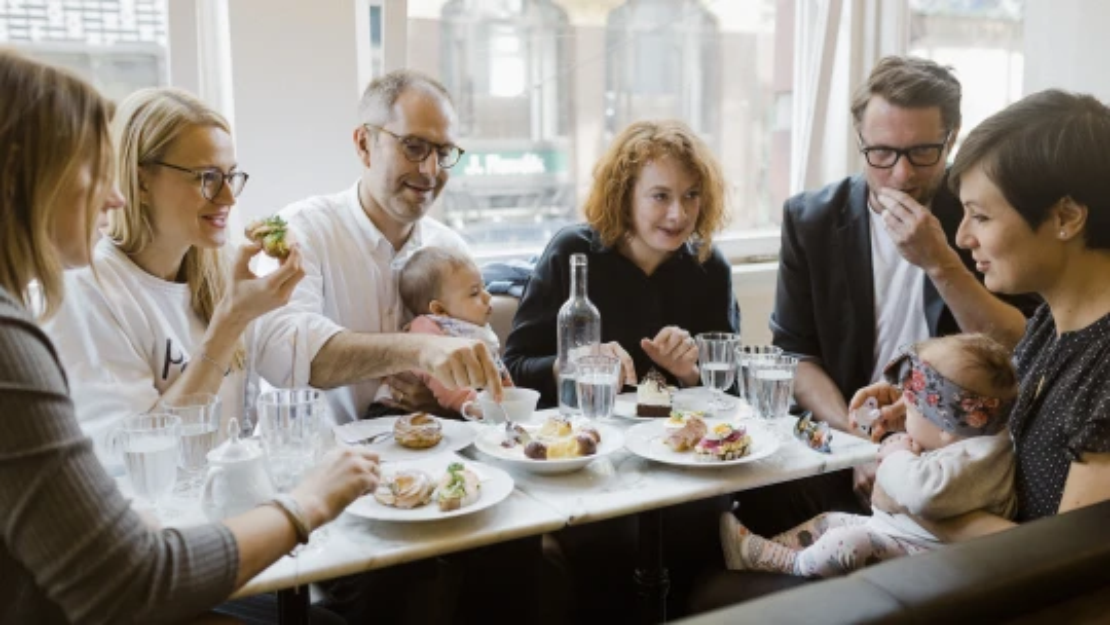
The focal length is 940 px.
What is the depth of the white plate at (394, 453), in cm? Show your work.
Opposite edges: (335, 437), (475, 437)
True size ≈ 27.8 cm
Size in the image = 475 - 335 = 140 px
Depth = focal length × true size / size in the image = 940 × 27.8 / 140 = 186.7 cm
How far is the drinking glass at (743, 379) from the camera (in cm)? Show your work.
Opposite edges: (773, 345), (742, 399)
True size ≈ 13.0 cm
Size in the image = √((773 - 742)² + (399 - 345)²) = 62 px
Depth = focal length × true size / size in the image = 940 × 13.0 / 62 = 197.1 cm
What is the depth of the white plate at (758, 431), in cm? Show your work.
Opposite edges: (624, 442), (781, 444)
True size ≈ 30.5 cm
Size in the image = √((781 - 624)² + (444 - 442)²) = 157 px
Depth = focal length × true size / size in the image = 940 × 30.5 / 157 = 182.6 cm
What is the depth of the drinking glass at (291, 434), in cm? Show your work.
Opposite edges: (284, 388), (284, 492)
True size ≈ 16.8 cm
Size in the image = 492 - 388 = 104 px
Depth = focal length × true size / size in the image = 940 × 16.8 / 104 = 151.8 cm
